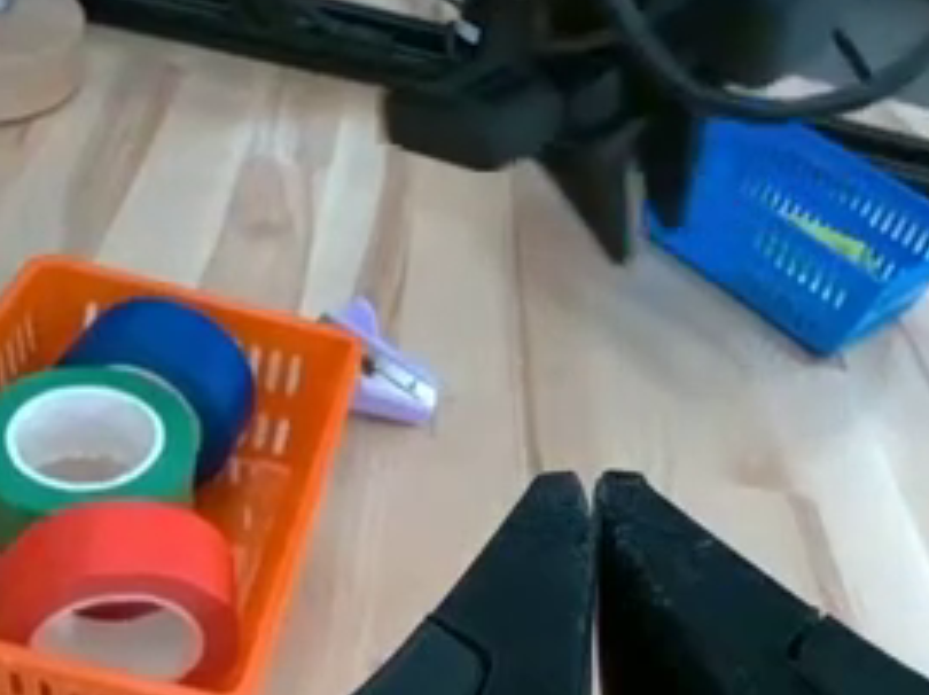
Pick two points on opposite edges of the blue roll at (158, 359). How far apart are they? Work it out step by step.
Physical size ≈ 5.7 cm
Endpoints: (101, 312), (242, 428)
Apparent size = √((242 - 101)² + (428 - 312)²) = 183 px
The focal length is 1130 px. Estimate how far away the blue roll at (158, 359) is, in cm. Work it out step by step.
Depth = focal length × physical size / apparent size = 1130 × 5.7 / 183 = 35.2 cm
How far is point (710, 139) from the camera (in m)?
0.614
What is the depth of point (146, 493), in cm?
30.4
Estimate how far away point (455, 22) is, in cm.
70.7
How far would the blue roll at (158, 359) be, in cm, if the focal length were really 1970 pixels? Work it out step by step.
Depth = focal length × physical size / apparent size = 1970 × 5.7 / 183 = 61.4 cm
